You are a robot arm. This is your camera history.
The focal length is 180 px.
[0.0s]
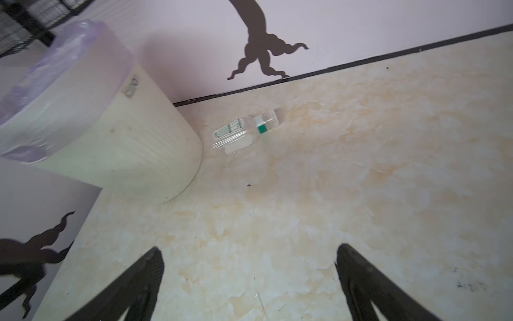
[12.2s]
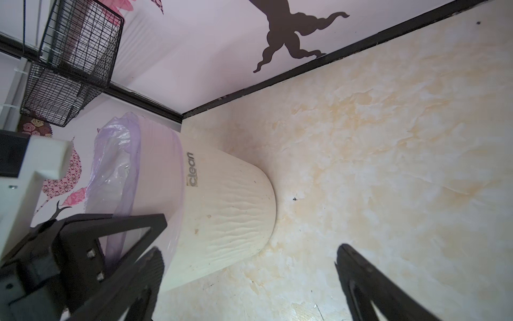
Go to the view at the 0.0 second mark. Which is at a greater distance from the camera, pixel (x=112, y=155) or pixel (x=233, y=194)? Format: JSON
{"estimate": "pixel (x=233, y=194)"}
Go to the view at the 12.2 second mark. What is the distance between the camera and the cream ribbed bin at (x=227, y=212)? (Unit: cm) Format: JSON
{"estimate_cm": 28.0}
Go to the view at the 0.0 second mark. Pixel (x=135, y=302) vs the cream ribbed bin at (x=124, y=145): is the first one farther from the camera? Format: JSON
{"estimate": false}
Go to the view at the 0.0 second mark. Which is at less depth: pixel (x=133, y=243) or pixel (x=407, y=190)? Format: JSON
{"estimate": "pixel (x=407, y=190)"}
